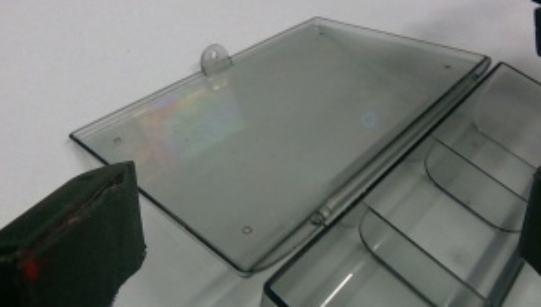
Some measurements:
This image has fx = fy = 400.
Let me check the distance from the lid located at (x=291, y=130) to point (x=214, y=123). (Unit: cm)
approx. 4.2 cm
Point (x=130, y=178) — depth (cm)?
approx. 8.5 cm
